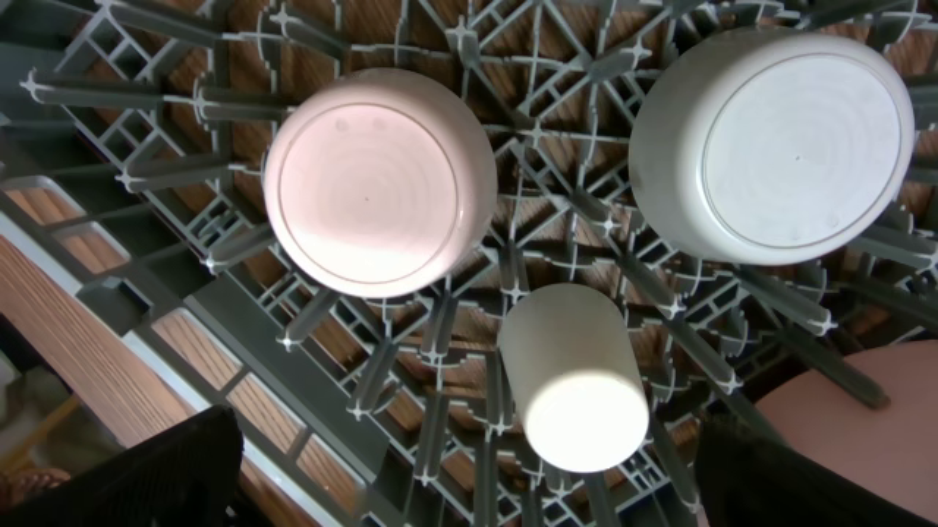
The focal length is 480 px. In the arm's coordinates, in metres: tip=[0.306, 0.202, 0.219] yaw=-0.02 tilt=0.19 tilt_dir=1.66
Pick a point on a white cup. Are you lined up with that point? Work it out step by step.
White cup: at (572, 368)
Where the gripper would land: (475, 256)
Offset right in the image ≈ 0.044 m
Offset up in the image ≈ -0.042 m
Image right, in the arm's axes = (cos(yaw), sin(yaw)) = (cos(-0.02), sin(-0.02)) = (1.000, -0.020)
Image up, in the arm's axes = (-sin(yaw), cos(yaw)) = (0.020, 1.000)
Move = offset right × image right + offset up × image up = 0.044 × (1.000, -0.020) + (-0.042) × (0.020, 1.000) = (0.043, -0.043) m
New position = tip + move = (0.306, 0.202) + (0.043, -0.043) = (0.349, 0.159) m
Distance to move = √(0.043² + (-0.043)²) = 0.061 m
Lined up (within 0.02 m)? 0.061 ≥ 0.02, so no
